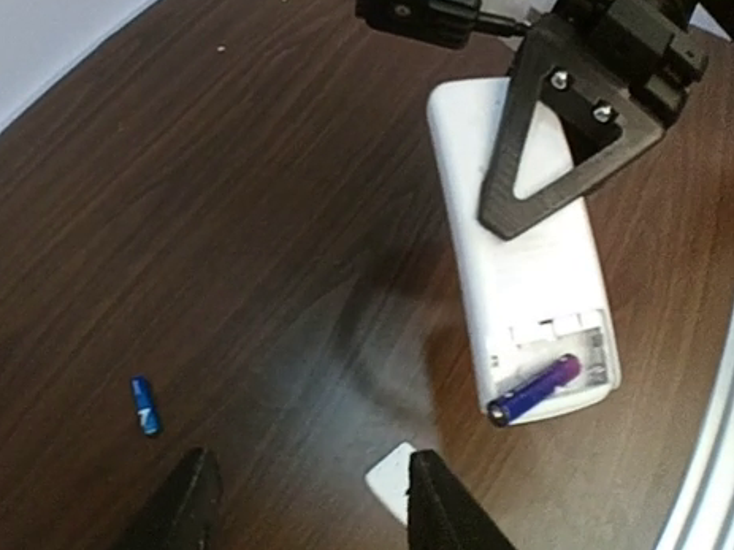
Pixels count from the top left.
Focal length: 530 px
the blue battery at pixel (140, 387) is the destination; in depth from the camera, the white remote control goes farther
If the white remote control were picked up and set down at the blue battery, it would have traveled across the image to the left.
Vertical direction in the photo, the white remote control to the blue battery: down.
